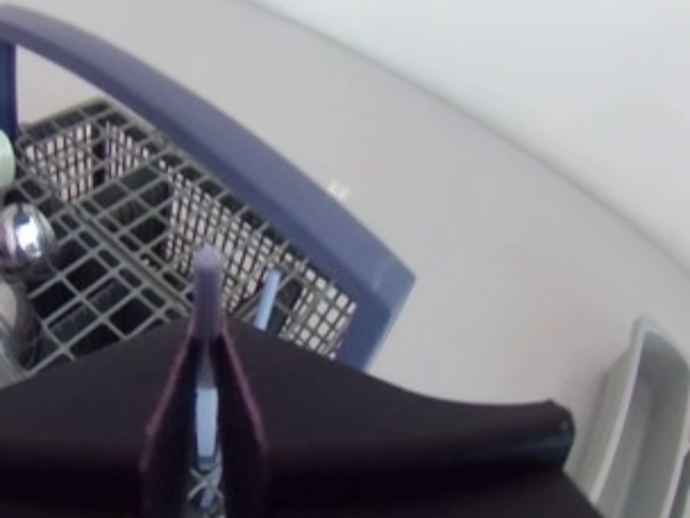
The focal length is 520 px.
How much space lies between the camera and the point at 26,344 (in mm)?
169

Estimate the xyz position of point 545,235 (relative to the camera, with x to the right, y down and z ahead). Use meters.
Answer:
(0.225, -0.020, 0.545)

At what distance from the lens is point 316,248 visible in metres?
0.141

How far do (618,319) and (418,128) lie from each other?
317 millimetres

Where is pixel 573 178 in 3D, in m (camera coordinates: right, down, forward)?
(0.316, -0.097, 0.652)

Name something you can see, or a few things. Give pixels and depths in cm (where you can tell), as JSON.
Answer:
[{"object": "metal spoon", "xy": [23, 235], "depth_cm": 18.2}, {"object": "thin utensil", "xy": [207, 291]}]

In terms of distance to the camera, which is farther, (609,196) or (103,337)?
(609,196)

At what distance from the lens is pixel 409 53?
0.649m

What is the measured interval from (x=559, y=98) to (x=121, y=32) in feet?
1.821

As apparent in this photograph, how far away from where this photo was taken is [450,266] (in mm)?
462

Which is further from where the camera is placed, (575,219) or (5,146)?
(575,219)

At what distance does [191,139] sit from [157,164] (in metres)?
0.135

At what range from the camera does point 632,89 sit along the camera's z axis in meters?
0.547

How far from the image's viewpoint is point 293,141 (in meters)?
0.503

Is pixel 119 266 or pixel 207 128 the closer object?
pixel 207 128

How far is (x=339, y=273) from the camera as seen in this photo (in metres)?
0.141

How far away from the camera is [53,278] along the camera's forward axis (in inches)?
7.71

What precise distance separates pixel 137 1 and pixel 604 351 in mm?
710
